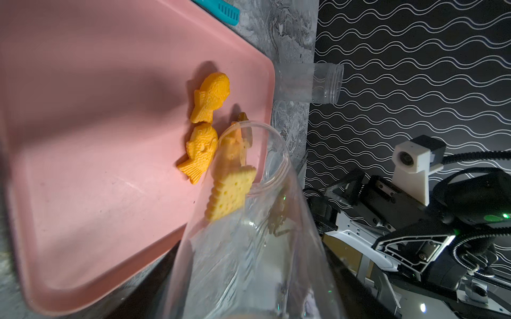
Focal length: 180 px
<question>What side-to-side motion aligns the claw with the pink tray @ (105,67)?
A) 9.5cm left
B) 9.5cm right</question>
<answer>A</answer>
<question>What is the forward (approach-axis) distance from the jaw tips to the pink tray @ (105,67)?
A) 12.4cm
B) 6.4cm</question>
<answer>B</answer>
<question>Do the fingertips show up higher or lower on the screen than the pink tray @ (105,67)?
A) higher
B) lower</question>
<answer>B</answer>
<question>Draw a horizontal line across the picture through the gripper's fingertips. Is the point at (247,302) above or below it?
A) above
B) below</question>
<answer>B</answer>
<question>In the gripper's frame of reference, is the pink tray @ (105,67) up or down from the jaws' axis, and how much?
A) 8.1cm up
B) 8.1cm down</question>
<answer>A</answer>
